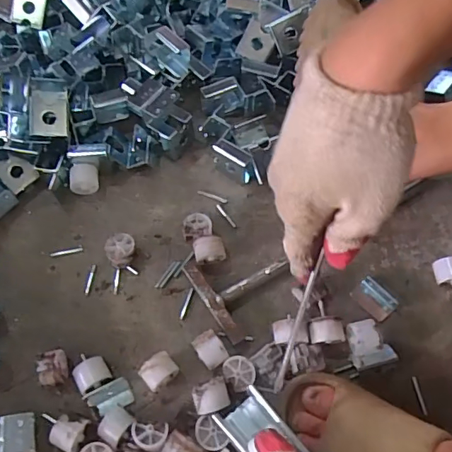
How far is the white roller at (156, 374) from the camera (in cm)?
50.4
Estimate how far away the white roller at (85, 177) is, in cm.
61.5
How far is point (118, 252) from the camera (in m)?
0.556
